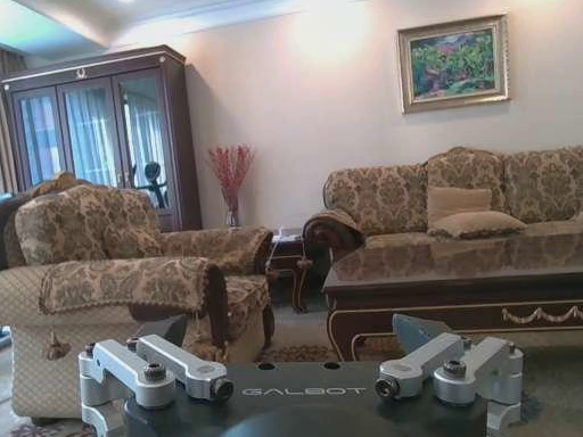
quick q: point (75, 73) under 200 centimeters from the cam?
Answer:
no
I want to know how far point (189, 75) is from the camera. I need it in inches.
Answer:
The depth is 153.7 inches.
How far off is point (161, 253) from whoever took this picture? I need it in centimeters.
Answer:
227.3 centimeters, roughly.
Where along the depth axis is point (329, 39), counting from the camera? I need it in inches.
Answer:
About 145.4 inches.
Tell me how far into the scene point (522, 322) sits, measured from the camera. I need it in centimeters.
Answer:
159.5 centimeters, roughly.
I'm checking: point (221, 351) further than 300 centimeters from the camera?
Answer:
no
